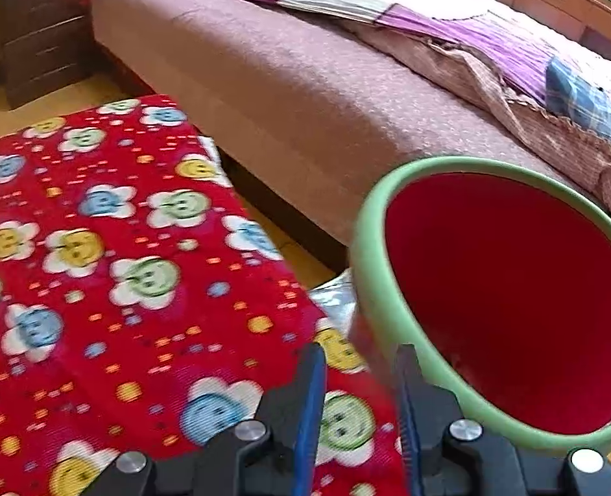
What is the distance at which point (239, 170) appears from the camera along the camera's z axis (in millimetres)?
981

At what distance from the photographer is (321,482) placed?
0.491 ft

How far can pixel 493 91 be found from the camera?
596 mm

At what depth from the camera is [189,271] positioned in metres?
0.212

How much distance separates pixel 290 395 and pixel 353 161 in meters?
0.618

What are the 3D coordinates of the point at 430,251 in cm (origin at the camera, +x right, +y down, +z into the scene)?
(11.2, 0.3, 34.7)

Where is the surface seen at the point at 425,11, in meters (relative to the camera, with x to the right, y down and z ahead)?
(0.327, -0.698, 0.981)

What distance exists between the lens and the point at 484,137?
585 millimetres

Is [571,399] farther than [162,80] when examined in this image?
No

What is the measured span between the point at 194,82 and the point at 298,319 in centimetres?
88.4

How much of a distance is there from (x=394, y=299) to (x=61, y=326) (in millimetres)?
174

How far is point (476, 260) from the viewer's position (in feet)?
1.157

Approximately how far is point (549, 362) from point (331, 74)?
586mm

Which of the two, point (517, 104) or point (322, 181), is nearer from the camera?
point (517, 104)

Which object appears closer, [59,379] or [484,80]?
[59,379]

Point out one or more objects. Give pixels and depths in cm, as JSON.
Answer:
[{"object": "red mat", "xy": [78, 292], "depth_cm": 19.5}]

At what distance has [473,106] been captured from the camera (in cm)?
64.8

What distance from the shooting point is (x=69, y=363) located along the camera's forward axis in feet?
0.549
